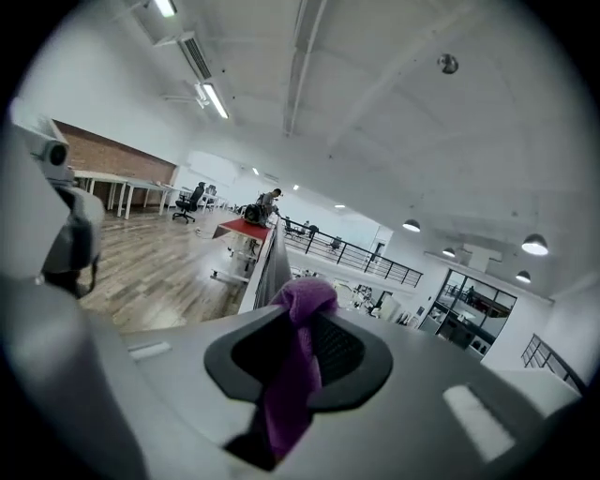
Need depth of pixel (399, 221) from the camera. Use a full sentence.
The distance between the lens and pixel (399, 221) is 4.74 m.
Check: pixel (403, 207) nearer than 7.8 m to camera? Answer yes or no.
Yes
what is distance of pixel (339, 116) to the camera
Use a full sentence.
The distance from the camera to pixel (339, 116) is 2.39 m.
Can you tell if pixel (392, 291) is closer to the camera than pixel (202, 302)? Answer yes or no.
No
